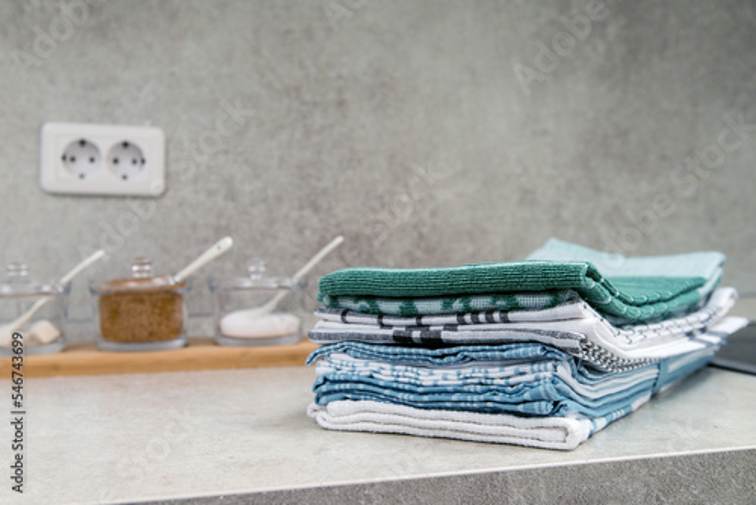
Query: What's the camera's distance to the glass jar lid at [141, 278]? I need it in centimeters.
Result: 97.1 cm
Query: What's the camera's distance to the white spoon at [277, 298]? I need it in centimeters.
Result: 102.3 cm
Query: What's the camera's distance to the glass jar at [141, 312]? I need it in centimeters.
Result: 96.7 cm
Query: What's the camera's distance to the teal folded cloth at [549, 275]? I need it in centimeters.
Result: 65.8 cm
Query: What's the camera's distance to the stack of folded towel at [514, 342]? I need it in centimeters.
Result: 68.4 cm
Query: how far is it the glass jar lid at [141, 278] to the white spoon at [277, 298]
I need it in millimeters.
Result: 131 mm
